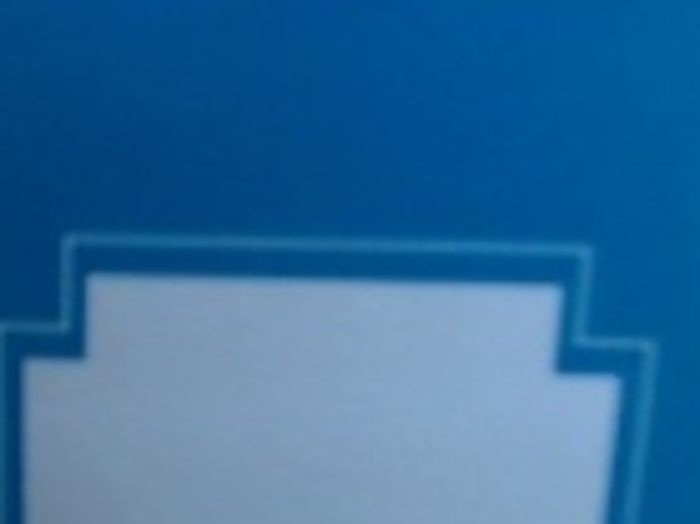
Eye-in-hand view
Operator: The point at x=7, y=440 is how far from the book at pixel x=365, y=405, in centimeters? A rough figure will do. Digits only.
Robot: 2
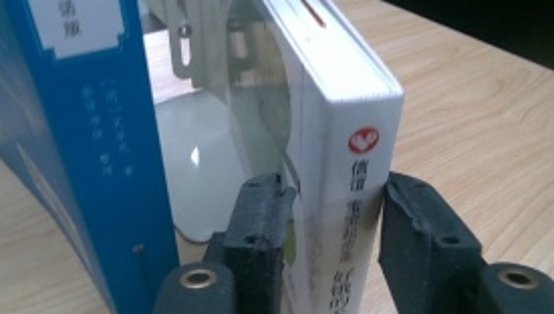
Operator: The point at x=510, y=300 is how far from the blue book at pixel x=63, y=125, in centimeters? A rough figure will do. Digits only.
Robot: 11
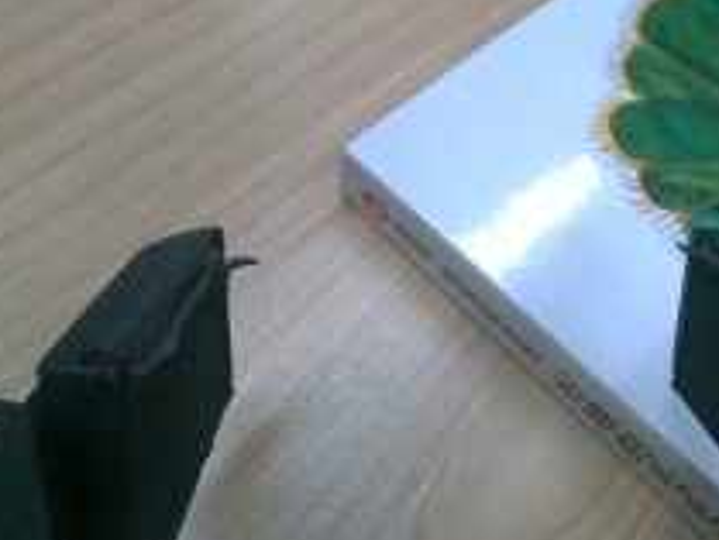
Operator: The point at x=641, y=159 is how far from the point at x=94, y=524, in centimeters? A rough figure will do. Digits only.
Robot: 11
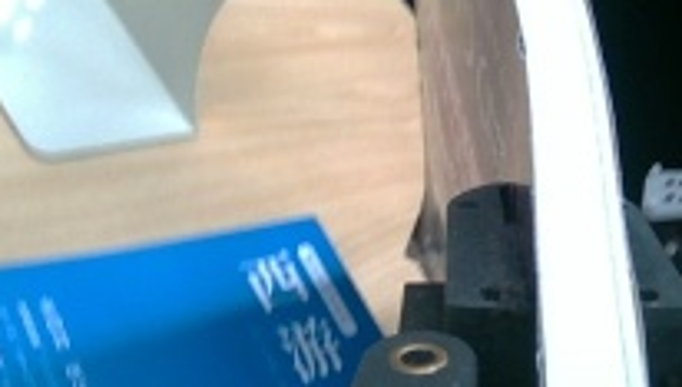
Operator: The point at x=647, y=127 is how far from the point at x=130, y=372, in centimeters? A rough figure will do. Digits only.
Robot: 110
